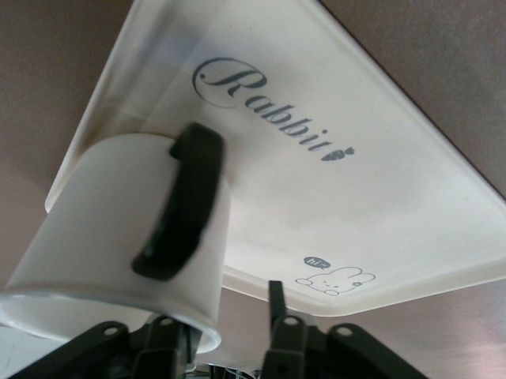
Question: How far do I shift left or right to line up with the tray @ [355, 197]?
Answer: 72 mm right

Question: From the tips of the fingers, how far forward along the approach axis is the tray @ [355, 197]?
Answer: 30 mm

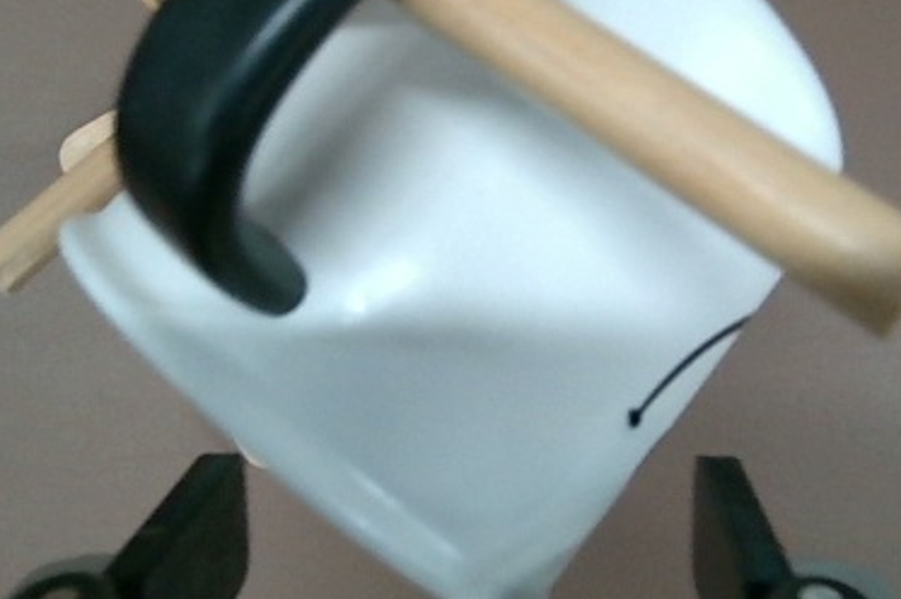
Question: How far do I shift left or right to line up with the cup @ [474, 329]?
Answer: 4 mm right

